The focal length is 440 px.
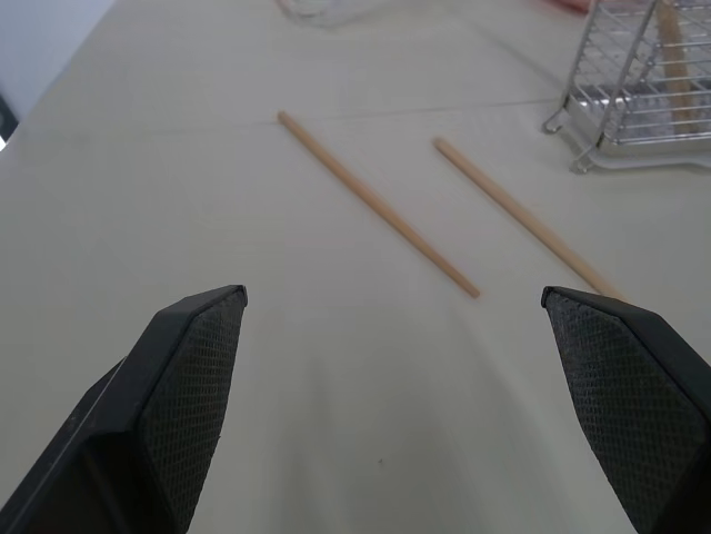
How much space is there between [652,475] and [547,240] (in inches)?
8.05

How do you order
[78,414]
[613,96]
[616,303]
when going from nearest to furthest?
[78,414], [616,303], [613,96]

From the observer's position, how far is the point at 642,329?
71mm

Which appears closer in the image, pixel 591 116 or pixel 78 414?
pixel 78 414

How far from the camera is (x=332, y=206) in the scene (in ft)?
0.904

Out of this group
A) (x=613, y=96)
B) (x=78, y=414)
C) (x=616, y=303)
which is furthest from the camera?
(x=613, y=96)

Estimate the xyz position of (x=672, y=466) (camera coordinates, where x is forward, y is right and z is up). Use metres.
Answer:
(0.061, 0.044, -0.028)

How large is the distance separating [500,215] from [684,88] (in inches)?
5.46

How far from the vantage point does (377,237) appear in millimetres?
256

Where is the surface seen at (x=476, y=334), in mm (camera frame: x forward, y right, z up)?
(206, 56, -31)

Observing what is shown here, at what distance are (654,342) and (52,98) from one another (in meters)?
0.491

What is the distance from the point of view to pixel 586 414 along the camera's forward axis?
0.085m

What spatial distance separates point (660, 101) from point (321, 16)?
35.6 centimetres

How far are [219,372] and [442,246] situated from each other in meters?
0.186

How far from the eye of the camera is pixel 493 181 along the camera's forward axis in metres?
0.291

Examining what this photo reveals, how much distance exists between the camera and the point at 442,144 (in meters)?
0.320

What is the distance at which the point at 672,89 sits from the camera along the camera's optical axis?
268mm

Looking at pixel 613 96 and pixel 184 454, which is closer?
pixel 184 454

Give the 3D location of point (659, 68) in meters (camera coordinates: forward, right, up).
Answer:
(0.265, 0.185, 0.121)

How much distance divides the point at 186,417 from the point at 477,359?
5.88 inches

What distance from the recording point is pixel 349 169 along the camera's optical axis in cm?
30.1

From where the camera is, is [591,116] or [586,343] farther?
[591,116]

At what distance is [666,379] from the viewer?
0.204 feet
